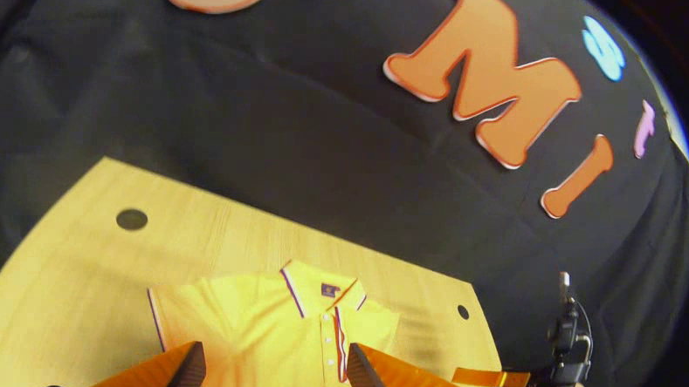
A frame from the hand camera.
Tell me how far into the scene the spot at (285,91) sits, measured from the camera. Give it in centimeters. about 43 centimeters
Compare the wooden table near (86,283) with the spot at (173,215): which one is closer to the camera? the wooden table near (86,283)
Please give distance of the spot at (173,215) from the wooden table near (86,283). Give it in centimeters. about 21 centimeters
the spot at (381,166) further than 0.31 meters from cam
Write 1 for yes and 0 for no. 1
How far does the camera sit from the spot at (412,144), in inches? about 20 inches
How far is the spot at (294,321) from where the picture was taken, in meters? about 0.37 meters
